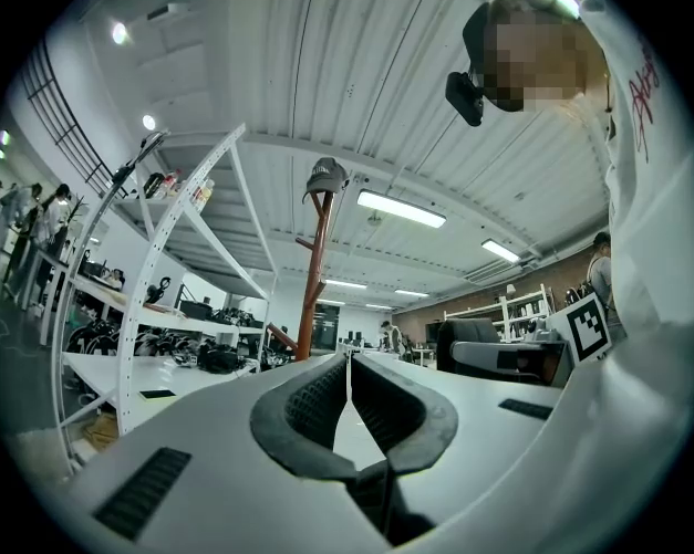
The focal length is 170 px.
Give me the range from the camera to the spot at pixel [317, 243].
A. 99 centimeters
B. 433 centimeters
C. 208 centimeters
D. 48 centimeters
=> D.
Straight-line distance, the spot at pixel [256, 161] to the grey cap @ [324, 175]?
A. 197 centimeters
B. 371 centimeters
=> A.
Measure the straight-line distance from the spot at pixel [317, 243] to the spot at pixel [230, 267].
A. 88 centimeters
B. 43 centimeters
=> A.
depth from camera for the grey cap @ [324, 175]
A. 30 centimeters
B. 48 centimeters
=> B.
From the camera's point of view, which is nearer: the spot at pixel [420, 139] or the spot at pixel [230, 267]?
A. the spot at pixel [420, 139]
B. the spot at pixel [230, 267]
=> B.
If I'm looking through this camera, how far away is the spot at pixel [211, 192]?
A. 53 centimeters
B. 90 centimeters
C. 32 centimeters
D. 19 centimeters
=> B.
